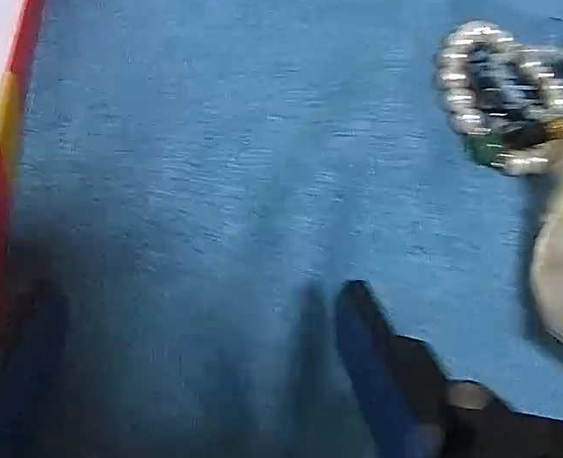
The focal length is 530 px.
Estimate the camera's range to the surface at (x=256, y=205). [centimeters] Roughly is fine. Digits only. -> 15
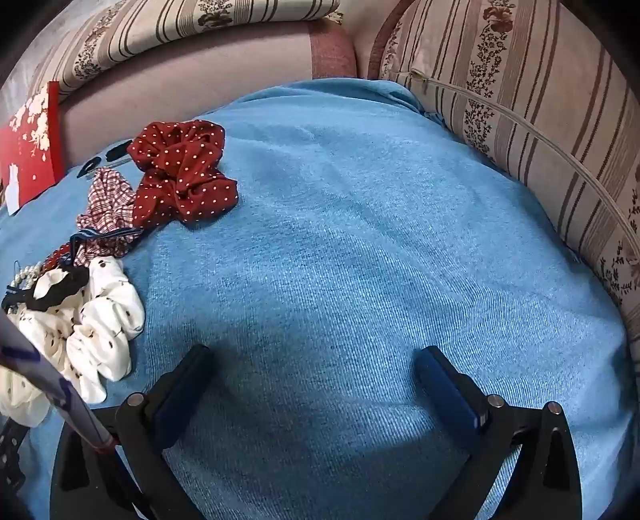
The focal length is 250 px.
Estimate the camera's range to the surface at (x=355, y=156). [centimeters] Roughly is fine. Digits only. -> 19
